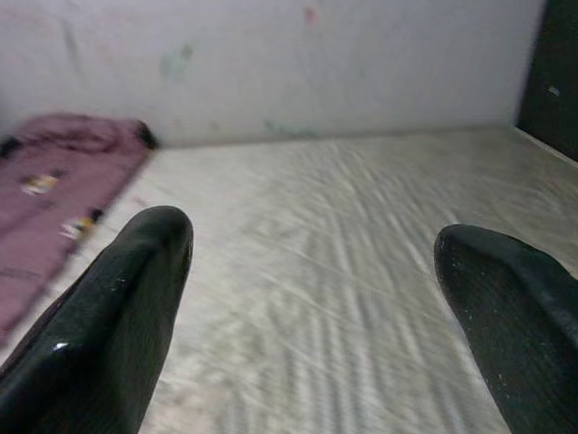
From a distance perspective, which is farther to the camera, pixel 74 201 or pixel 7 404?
pixel 74 201

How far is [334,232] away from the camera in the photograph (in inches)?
34.56

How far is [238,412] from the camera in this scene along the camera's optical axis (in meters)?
0.535

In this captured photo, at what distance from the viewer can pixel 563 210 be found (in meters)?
0.905

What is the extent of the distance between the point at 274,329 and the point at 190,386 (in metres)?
0.154

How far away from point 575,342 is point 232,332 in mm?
635

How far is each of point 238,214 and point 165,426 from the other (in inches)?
20.69

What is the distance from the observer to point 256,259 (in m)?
0.814

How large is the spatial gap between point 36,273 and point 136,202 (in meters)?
0.314

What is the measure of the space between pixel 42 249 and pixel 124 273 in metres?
0.935

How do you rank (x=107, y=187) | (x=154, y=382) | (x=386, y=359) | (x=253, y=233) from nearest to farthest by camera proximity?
1. (x=154, y=382)
2. (x=386, y=359)
3. (x=253, y=233)
4. (x=107, y=187)

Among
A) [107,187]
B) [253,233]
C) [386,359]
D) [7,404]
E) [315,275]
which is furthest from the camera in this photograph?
[107,187]

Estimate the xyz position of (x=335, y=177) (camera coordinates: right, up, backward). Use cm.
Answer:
(13.0, 11.1, -110.6)

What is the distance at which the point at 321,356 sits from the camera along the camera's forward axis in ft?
1.982

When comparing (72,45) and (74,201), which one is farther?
(72,45)

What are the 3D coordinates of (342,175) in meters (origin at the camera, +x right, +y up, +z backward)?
(0.150, 0.117, -1.115)

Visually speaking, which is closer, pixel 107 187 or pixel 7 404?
pixel 7 404

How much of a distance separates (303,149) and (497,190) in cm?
58.6

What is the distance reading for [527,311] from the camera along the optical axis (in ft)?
0.226

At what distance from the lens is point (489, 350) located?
3.22 inches

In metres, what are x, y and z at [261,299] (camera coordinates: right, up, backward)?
(-0.049, -0.149, -0.714)

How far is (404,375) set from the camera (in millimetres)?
567

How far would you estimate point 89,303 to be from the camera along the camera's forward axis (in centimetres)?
6.2
